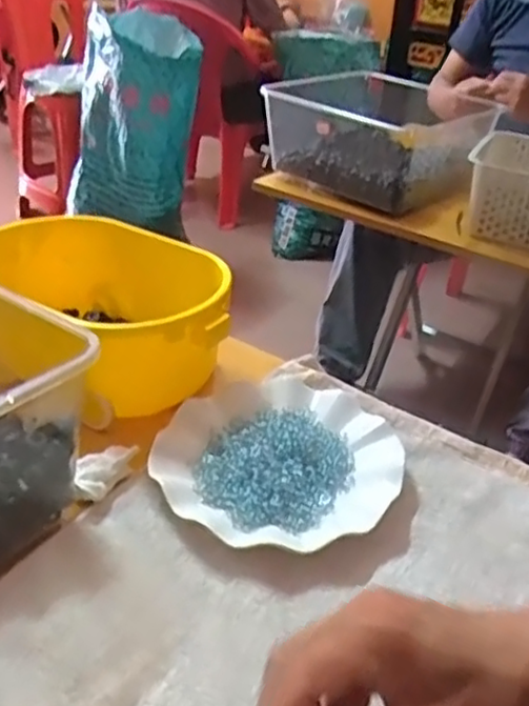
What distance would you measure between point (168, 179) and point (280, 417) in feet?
3.991

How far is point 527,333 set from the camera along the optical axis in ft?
4.824

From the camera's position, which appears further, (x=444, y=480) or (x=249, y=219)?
(x=249, y=219)

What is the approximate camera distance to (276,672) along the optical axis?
0.322 m

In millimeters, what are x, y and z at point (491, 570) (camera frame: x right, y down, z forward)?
(161, 154, 490)

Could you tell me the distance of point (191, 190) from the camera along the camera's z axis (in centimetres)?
255.6

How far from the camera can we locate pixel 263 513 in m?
0.493

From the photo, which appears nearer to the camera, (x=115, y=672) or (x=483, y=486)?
(x=115, y=672)

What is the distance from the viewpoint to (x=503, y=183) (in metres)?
0.941

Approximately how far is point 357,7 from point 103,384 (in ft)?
8.159

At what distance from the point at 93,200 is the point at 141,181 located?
17.6cm

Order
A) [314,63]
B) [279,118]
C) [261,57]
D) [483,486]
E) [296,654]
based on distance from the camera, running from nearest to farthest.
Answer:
[296,654] < [483,486] < [279,118] < [314,63] < [261,57]

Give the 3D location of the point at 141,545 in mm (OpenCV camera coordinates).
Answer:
(-82, 129, 489)

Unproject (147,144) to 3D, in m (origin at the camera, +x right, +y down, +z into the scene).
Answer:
(-0.266, -0.481, 1.633)

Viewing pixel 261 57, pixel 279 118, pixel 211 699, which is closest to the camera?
pixel 211 699

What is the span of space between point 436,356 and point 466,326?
1.412ft

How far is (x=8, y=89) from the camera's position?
2610mm

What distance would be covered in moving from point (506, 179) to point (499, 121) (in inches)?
8.18

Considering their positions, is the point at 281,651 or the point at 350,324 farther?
the point at 350,324

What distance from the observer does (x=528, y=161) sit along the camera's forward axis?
3.667 ft

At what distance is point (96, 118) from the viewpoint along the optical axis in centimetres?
165.8

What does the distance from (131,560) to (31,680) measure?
92mm

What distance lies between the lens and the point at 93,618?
440 mm
